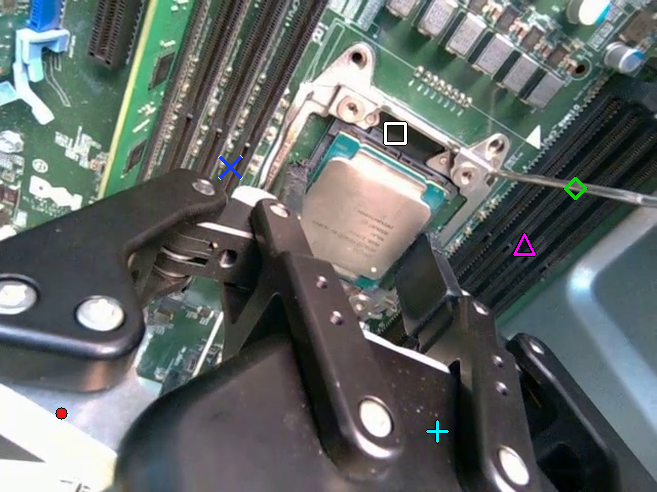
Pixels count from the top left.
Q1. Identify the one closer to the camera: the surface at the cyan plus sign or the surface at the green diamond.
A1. surface at the cyan plus sign

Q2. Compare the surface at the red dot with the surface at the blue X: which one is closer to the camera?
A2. surface at the red dot

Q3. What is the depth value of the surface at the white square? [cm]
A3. 13.5

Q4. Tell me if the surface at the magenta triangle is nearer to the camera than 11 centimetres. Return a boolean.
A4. False

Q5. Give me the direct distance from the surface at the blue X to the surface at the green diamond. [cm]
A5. 10.7

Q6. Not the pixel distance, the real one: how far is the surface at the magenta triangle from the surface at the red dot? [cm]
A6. 15.6

